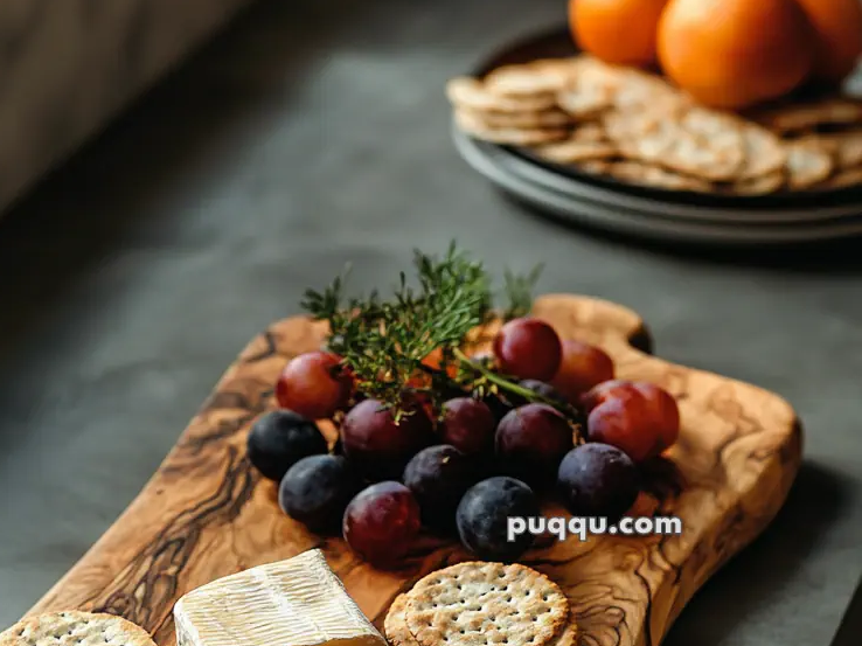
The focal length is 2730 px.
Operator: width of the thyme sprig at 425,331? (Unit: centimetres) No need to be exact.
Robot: 9 cm
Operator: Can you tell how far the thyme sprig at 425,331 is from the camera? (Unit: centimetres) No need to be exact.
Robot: 111 cm
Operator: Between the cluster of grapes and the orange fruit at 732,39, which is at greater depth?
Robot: The orange fruit
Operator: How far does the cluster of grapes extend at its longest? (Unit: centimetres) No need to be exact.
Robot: 17 cm
